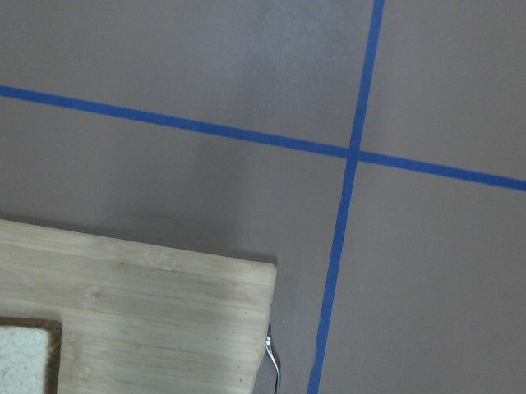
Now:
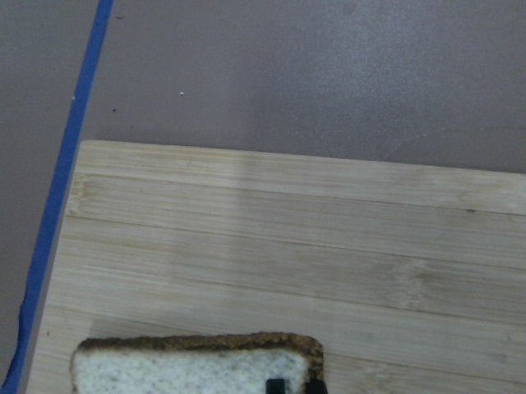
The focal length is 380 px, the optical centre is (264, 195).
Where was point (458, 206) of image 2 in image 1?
[117, 261]
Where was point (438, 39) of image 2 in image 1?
[133, 160]
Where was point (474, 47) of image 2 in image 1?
[151, 167]
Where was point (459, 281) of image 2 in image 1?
[112, 297]
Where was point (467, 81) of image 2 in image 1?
[144, 187]
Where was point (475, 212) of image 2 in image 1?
[124, 264]
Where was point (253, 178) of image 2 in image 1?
[16, 240]
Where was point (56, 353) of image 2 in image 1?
out of view
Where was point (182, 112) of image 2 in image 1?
out of view
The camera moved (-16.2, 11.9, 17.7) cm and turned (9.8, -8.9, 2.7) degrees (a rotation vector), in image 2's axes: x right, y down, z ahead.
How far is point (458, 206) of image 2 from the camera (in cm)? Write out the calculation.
Match in image 1: (117, 261)
Lens distortion: small
With the camera's turn undone = (117, 261) rotated by (-9.8, 8.9, -2.7) degrees = (181, 332)
Parallax in x = 181 - 458 = -277 px
Pixels from centre = 181 - 264 = -83 px
Depth = (focal length * move right - pixels from centre * move ahead) / parallax = (380 * (-16.2) - (-83) * 17.7) / (-277) = (-6156 - (-1469.1)) / (-277) = -4686.9 / (-277) = 16.9 cm
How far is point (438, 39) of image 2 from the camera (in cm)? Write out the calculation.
Match in image 1: (133, 160)
Lens distortion: small
With the camera's turn undone = (133, 160) rotated by (-9.8, 8.9, -2.7) degrees = (196, 230)
Parallax in x = 196 - 438 = -242 px
Pixels from centre = 196 - 264 = -68 px
Depth = (focal length * move right - pixels from centre * move ahead) / parallax = (380 * (-16.2) - (-68) * 17.7) / (-242) = (-6156 - (-1203.6)) / (-242) = -4952.4 / (-242) = 20.5 cm
